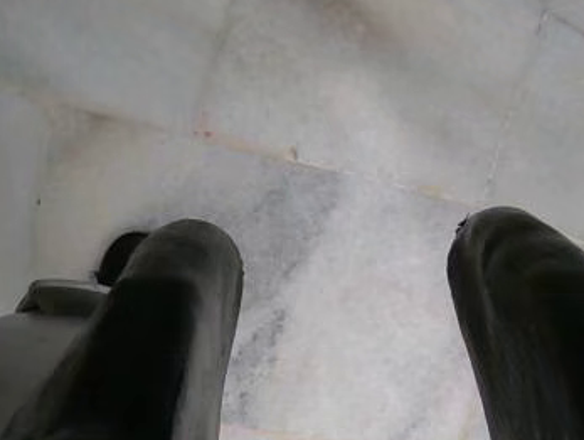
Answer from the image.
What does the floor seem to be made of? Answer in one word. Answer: Marble
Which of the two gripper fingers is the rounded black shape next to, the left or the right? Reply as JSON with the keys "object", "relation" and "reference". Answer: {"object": "rounded black shape", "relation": "next to", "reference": "left gripper finger"}
Find the depth of the surface at (285, 171). Answer: About 635 mm
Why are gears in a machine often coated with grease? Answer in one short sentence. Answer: Grease reduces friction and wear between the gear teeth.
The white marble floor seen at (357, 41) is how far from the camera? Answer: About 639 mm
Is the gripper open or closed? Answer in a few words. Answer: It is open.
Does the camera see the surface at (174, 241) at a greater distance than the surface at (317, 371)? Answer: No
